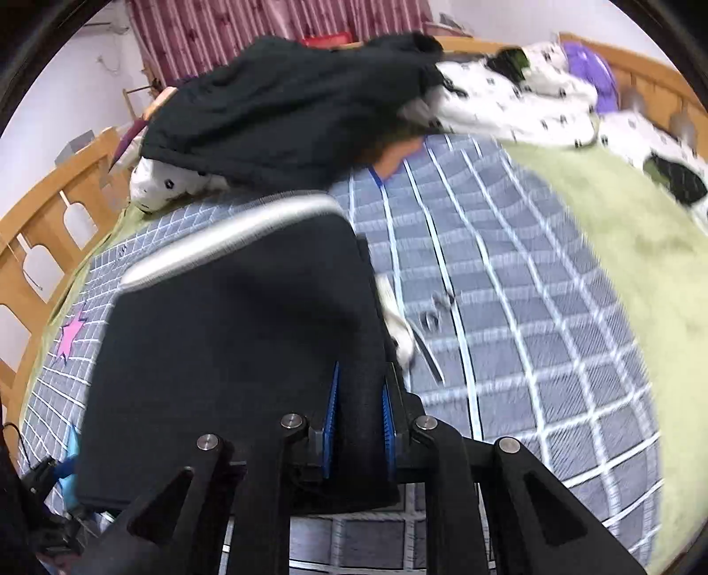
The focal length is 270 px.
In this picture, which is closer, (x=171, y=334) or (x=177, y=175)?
(x=171, y=334)

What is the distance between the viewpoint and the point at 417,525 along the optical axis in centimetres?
11.2

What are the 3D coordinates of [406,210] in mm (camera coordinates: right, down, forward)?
(55, -105, 300)

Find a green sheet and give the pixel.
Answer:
(620, 247)

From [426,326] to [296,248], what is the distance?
10.9cm

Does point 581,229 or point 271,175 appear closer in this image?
point 581,229

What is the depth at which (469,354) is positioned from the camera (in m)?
0.175

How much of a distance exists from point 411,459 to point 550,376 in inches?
5.46

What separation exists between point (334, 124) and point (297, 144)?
5.8cm

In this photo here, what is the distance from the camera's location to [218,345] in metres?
0.159

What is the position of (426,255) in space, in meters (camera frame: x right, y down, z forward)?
(0.063, -0.043, 0.247)

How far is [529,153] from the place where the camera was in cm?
37.9

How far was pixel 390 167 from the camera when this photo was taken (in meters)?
0.376

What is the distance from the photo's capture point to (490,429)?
5.45 inches

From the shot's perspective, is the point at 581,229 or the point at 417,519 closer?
the point at 417,519

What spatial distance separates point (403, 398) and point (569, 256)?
0.226 m

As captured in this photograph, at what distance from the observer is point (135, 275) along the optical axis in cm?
21.9

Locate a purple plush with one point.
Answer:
(593, 74)

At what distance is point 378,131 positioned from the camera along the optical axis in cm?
37.9
